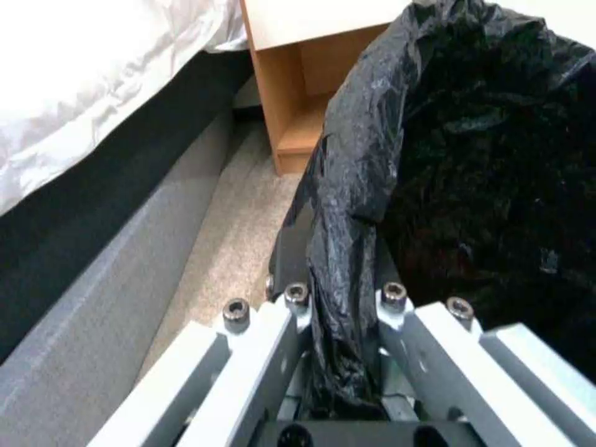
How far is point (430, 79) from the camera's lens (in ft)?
0.496

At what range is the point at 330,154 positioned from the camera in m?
0.113

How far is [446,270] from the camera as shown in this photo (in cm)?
20.4

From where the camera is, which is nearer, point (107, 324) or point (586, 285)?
point (586, 285)

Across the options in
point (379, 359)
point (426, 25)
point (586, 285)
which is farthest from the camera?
point (586, 285)

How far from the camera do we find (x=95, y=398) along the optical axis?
0.458 metres

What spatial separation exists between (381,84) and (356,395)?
3.31 inches

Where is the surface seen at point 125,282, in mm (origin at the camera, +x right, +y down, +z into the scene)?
(-299, 78, 523)

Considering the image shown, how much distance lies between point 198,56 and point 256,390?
0.713 metres

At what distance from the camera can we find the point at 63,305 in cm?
43.1

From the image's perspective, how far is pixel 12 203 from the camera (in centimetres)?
35.2

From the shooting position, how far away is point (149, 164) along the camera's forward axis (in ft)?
1.910

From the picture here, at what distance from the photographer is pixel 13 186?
0.347 m

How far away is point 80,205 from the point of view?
0.451 m

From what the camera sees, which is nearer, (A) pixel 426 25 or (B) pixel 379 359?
(B) pixel 379 359

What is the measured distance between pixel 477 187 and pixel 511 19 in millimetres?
73

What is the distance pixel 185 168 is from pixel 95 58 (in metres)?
0.334

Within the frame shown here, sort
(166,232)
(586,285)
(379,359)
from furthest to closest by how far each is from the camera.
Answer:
(166,232) → (586,285) → (379,359)

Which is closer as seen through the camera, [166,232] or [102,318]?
[102,318]

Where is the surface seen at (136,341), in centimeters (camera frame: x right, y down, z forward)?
(-29.1, 16.2, 54.4)

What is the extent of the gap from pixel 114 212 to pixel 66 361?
0.610 ft

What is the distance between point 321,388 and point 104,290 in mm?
505

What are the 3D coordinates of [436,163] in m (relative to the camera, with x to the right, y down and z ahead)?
(0.084, -0.027, 0.182)
